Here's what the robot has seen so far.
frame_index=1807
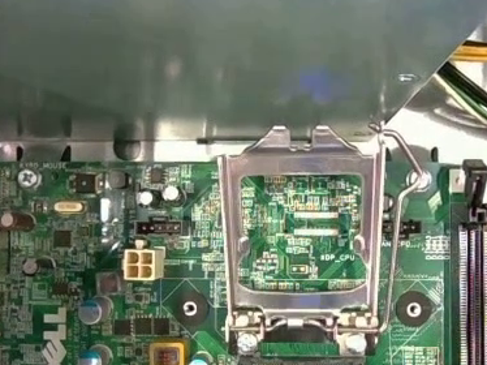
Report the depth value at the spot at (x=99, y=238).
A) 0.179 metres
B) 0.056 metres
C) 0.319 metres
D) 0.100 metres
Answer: A
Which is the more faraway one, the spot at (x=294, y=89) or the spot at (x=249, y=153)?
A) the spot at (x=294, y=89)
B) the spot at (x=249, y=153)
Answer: B
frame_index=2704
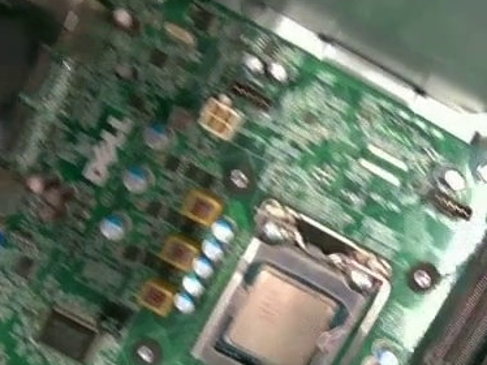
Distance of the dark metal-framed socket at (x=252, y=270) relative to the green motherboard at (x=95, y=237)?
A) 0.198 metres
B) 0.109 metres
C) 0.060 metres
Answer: C
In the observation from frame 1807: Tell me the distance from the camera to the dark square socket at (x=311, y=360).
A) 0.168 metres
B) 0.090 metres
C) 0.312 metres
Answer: A
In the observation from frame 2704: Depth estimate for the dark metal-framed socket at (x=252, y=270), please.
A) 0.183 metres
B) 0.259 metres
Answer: A
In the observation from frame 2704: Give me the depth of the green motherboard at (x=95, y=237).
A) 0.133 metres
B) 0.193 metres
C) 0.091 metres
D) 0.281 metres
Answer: B
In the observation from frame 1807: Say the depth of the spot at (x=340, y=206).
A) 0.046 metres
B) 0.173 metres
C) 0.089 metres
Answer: B
